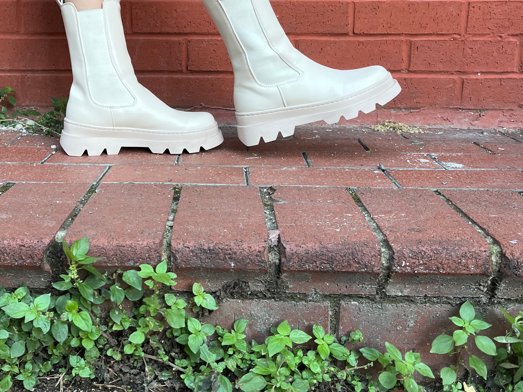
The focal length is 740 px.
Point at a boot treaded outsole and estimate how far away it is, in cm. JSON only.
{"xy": [316, 112], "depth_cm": 116.3}
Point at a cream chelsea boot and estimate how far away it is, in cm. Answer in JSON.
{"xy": [284, 71], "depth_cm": 116.1}
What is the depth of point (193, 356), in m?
0.868
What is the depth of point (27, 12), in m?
1.474
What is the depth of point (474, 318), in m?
0.872
